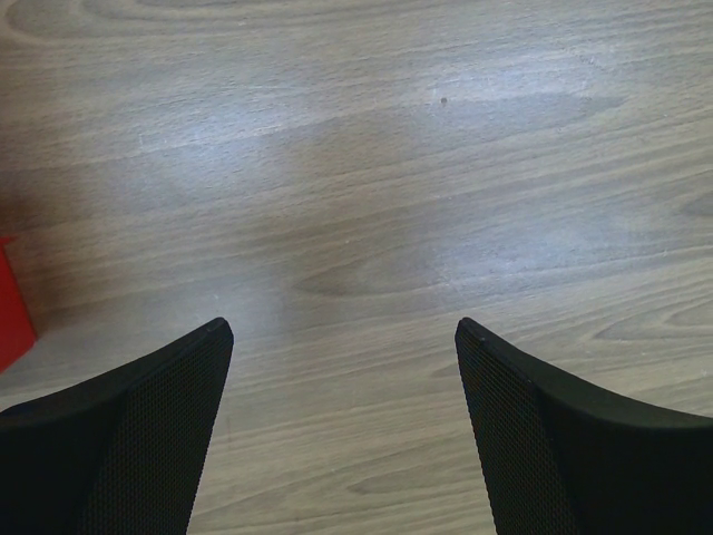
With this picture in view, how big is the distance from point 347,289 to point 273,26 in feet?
0.433

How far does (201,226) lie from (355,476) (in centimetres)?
17.5

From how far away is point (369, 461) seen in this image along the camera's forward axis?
0.875ft

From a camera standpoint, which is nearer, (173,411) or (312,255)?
(173,411)

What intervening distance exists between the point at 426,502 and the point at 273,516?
9.7 centimetres

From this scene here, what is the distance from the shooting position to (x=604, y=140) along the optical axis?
8.90 inches

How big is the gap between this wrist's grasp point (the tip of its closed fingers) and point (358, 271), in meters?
0.087

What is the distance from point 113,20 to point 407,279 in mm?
185

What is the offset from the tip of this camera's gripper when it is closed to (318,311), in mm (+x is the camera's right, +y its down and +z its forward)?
(-16, 2, 89)

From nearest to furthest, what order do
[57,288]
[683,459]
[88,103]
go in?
[683,459] < [88,103] < [57,288]

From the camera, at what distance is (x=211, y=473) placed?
0.851 ft

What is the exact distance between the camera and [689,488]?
0.049 meters

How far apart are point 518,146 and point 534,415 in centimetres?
17.4

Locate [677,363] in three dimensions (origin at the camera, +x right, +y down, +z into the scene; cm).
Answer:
(19.7, 5.6, 26.7)

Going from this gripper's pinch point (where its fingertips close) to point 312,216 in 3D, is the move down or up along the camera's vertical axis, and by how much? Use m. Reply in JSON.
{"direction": "up", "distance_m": 0.047}

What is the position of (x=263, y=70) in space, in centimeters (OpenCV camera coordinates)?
(-4.5, -9.5, 20.4)

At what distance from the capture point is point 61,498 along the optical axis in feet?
0.218

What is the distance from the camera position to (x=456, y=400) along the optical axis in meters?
0.260

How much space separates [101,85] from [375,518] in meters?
0.288

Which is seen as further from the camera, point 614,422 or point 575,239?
point 575,239

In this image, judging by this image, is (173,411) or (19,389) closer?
(173,411)

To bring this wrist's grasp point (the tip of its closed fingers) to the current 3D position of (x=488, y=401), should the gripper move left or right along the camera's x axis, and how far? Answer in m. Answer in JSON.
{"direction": "right", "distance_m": 0.040}

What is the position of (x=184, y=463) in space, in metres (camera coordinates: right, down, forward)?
(-0.045, 0.049, 0.110)

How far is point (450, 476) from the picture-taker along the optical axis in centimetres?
27.5

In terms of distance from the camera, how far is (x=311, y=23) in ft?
0.657

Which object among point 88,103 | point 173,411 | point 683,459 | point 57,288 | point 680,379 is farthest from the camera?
point 680,379

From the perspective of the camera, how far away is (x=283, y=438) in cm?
25.7
